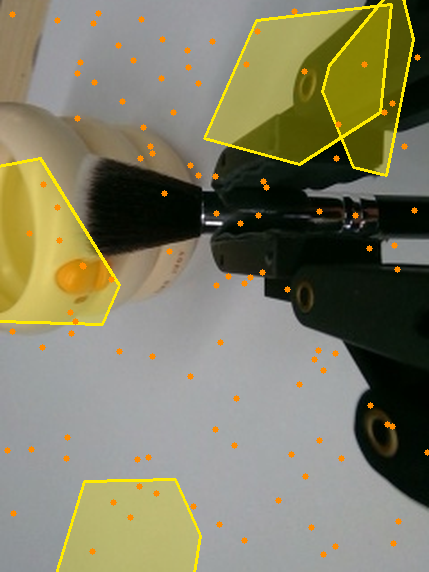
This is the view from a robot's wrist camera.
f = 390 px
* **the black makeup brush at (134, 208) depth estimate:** 7.5 cm
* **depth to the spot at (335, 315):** 5.8 cm
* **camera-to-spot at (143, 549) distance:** 30.8 cm
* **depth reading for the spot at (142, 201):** 7.5 cm
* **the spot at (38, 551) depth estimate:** 39.5 cm
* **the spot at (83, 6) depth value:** 23.4 cm
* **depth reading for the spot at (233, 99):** 19.1 cm
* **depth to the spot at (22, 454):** 37.9 cm
